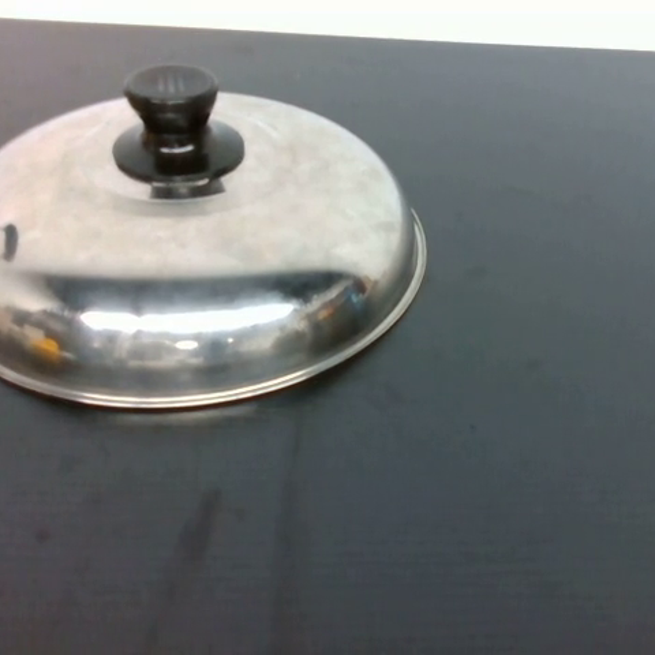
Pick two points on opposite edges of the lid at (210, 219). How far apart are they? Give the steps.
Actual span ≈ 12.4 cm
Edges: (210, 75), (210, 403)
Span in pixels = 403 - 75 = 328 px
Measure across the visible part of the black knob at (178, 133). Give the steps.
Actual span ≈ 4.6 cm
Edges: (178, 66), (178, 183)
Span in pixels = 183 - 66 = 117 px
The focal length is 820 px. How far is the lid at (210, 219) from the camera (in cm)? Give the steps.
Distance = focal length × actual span / span in pixels = 820 × 12.4 / 328 = 31.0 cm
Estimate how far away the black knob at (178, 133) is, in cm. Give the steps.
Distance = focal length × actual span / span in pixels = 820 × 4.6 / 117 = 32.2 cm
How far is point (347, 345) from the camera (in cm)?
29.8
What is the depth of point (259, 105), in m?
0.37
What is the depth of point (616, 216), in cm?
38.8
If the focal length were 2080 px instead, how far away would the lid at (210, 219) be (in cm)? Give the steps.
Distance = focal length × actual span / span in pixels = 2080 × 12.4 / 328 = 78.6 cm
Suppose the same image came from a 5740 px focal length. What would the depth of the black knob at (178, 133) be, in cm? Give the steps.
Distance = focal length × actual span / span in pixels = 5740 × 4.6 / 117 = 225.7 cm
